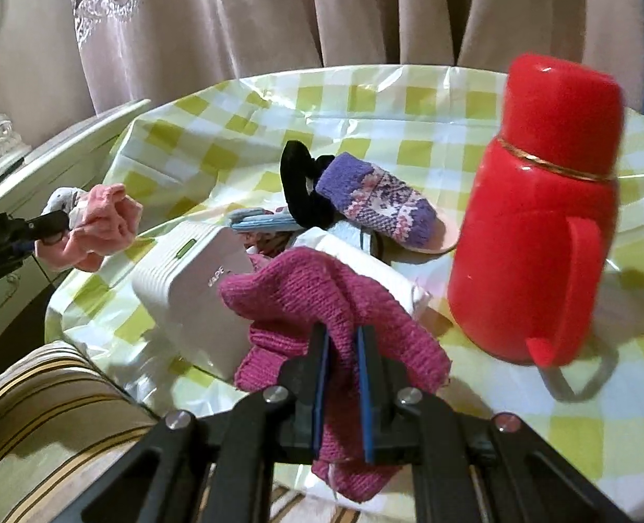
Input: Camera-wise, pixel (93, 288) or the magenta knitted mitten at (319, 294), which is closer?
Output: The magenta knitted mitten at (319, 294).
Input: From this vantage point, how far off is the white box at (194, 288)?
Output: Approximately 21.0 centimeters.
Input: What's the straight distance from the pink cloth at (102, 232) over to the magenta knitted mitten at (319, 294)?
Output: Approximately 20.4 centimeters.
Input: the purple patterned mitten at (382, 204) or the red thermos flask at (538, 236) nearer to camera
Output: The red thermos flask.
